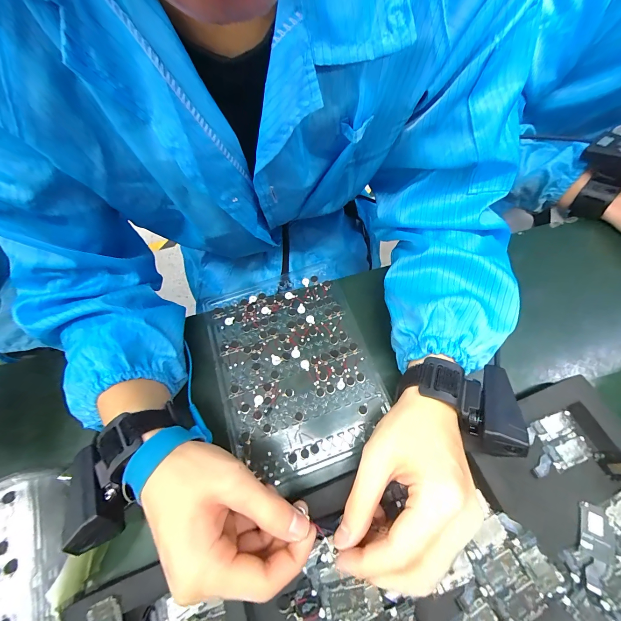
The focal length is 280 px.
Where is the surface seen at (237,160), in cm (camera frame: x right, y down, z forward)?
(-5.8, -12.0, 22.6)

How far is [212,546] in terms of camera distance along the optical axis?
164 mm

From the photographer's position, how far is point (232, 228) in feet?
0.96

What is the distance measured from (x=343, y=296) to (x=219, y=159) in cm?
19.9

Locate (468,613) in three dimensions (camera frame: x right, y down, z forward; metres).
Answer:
(0.123, 0.236, 0.219)

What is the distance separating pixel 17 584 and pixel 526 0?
1.826 feet

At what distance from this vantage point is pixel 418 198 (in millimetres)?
302

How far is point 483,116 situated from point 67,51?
0.29 m

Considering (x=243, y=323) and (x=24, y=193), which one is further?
(x=243, y=323)

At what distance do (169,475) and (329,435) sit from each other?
152mm

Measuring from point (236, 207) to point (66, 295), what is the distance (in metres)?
0.20

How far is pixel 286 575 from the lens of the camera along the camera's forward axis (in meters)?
0.17

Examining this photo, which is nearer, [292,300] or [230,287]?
[292,300]

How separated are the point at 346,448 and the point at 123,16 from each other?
349 millimetres

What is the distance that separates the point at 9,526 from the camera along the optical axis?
0.23 m

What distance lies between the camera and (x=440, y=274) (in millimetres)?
281

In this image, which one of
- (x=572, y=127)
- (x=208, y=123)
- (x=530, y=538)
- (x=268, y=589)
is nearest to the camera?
(x=268, y=589)

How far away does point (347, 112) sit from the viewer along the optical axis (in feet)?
0.72

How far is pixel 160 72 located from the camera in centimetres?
16.7

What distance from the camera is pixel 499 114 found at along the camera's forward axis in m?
0.24

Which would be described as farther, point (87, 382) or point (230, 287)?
point (230, 287)

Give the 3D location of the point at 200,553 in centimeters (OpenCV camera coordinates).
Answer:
(-6.3, 13.8, 15.9)

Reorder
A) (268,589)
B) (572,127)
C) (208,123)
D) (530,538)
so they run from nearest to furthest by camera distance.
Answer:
(268,589), (208,123), (530,538), (572,127)
